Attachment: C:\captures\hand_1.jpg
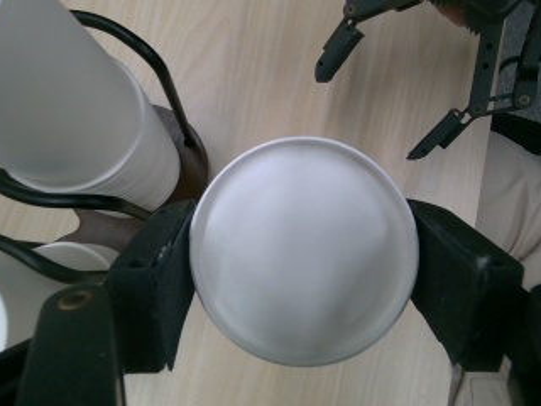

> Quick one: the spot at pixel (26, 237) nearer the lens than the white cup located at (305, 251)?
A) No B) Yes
A
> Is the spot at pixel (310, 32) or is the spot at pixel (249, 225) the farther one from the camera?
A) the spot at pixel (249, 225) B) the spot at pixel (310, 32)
B
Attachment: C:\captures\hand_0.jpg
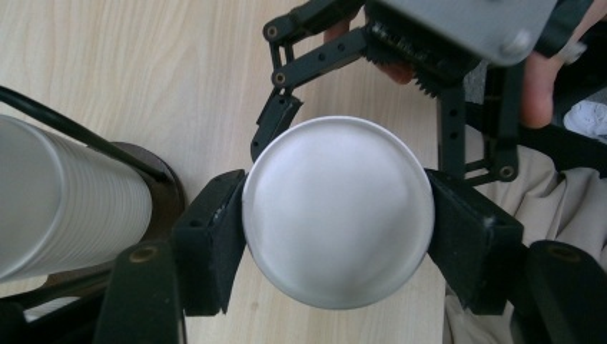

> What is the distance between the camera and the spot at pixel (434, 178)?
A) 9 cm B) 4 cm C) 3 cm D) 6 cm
A
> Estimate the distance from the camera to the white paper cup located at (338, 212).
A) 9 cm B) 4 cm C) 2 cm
A
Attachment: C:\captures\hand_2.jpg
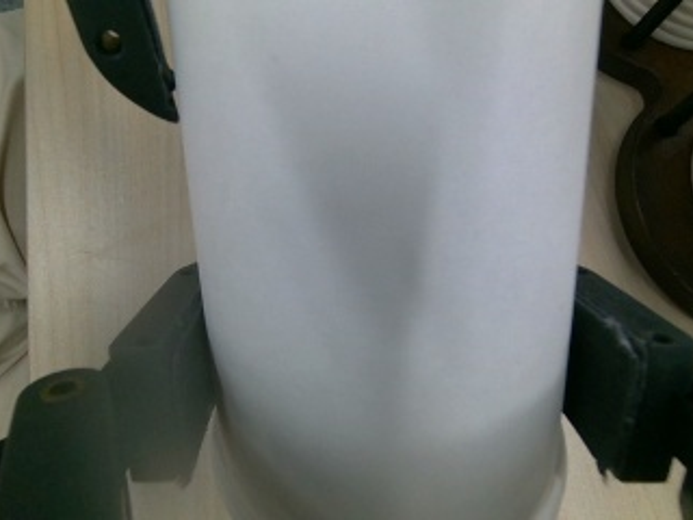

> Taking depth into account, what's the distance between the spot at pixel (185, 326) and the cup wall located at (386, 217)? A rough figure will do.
4 cm
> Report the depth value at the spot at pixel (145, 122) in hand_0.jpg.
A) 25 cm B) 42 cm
A
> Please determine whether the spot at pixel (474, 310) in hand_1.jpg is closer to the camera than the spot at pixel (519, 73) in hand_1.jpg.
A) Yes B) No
A
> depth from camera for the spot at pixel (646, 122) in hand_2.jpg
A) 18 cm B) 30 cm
A
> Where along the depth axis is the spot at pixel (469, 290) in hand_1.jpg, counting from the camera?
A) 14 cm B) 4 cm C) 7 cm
C
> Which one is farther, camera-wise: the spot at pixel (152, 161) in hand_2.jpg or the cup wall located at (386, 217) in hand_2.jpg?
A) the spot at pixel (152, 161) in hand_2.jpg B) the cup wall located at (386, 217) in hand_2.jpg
A
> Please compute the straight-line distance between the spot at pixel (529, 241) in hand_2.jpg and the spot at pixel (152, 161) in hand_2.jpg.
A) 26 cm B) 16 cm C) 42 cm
B
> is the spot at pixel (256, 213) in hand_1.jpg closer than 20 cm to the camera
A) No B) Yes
B
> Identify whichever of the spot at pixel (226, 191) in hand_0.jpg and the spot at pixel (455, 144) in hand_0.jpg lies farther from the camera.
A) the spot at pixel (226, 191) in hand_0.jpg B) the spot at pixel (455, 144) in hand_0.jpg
B
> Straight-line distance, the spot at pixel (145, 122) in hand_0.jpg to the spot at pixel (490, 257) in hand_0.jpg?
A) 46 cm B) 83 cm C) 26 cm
C
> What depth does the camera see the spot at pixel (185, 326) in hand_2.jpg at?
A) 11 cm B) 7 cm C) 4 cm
B
